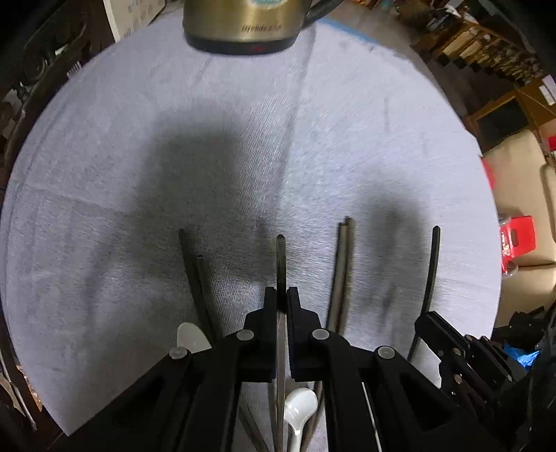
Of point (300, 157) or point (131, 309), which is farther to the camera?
point (300, 157)

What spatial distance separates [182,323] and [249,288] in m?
0.049

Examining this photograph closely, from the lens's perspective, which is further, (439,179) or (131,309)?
(439,179)

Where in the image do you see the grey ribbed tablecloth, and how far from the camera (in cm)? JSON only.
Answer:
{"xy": [347, 121], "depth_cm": 16.2}

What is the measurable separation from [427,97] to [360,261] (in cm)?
29.3

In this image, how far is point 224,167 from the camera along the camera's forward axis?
0.135 metres

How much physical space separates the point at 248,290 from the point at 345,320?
0.071 metres

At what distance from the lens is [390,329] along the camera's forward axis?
0.145m

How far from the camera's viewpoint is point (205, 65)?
0.143 meters

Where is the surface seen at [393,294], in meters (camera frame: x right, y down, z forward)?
(0.093, 0.044, 0.149)

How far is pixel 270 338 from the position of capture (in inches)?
3.15

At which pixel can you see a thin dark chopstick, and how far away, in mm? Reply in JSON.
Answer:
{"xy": [279, 257], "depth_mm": 117}

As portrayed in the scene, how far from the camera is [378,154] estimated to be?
0.164m

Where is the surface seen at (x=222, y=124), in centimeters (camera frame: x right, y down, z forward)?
(-4.1, -8.4, 13.8)

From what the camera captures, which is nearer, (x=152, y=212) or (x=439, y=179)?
(x=152, y=212)

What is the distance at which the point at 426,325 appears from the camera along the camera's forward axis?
0.393 feet

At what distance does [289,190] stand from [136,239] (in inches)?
4.22

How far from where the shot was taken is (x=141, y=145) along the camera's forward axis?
12.4 centimetres

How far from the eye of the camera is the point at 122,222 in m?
0.115

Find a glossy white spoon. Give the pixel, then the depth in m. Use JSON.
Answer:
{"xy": [299, 411], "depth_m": 0.117}
